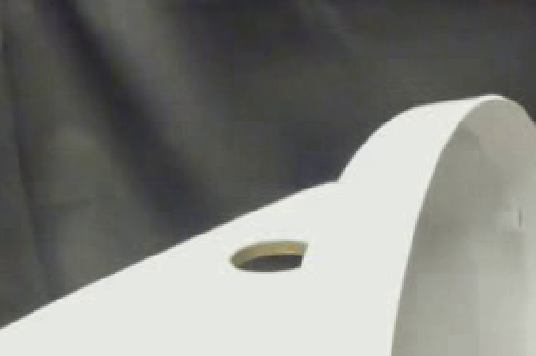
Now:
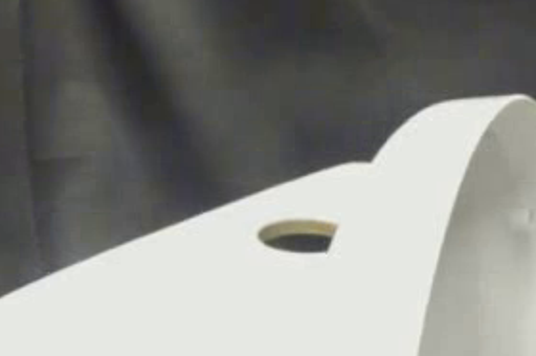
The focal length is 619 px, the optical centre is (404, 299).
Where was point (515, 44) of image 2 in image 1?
[489, 51]
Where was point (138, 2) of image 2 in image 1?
[117, 43]
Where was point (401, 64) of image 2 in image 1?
[380, 83]
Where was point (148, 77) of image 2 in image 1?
[135, 115]
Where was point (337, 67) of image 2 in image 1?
[318, 90]
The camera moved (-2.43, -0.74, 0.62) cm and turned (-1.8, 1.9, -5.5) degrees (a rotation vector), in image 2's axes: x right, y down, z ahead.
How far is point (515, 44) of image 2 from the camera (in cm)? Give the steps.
Same point in image 1: (489, 51)
Lens distortion: too large to triangulate
Estimated depth ≈ 76.9 cm
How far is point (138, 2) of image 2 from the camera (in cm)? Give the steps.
Same point in image 1: (117, 43)
Lens distortion: too large to triangulate
Estimated depth ≈ 84.9 cm
